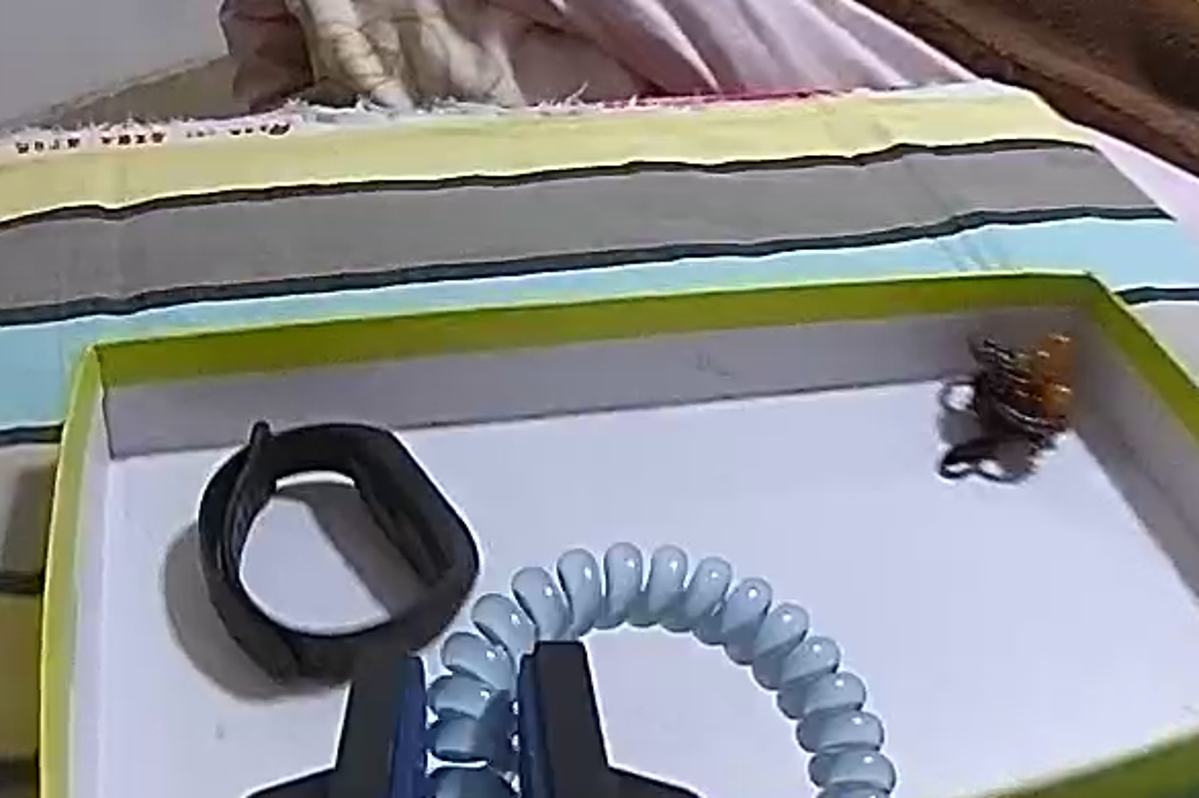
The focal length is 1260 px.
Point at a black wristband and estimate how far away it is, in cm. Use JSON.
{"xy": [430, 543], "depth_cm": 26.4}
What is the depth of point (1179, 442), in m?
0.300
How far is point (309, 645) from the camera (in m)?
0.245
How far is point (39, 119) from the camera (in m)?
1.347
